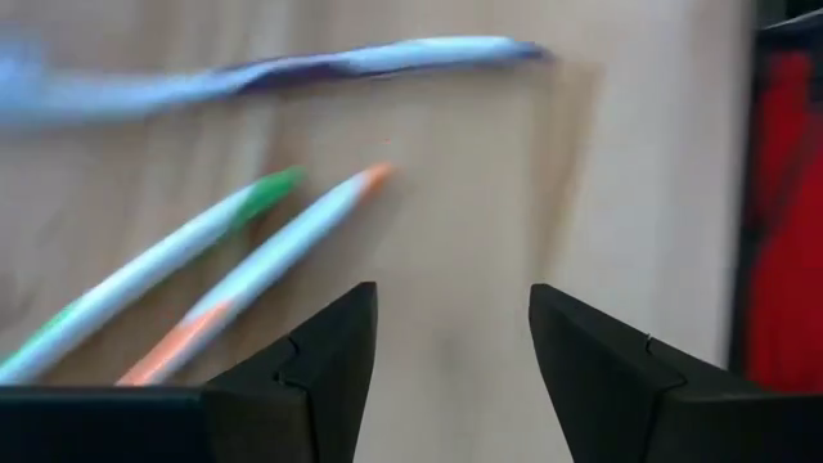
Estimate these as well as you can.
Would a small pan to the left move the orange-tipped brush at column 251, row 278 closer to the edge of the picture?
no
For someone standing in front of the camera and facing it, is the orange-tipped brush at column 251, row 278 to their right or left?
right
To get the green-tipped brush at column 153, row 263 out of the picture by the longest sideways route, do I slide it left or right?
right
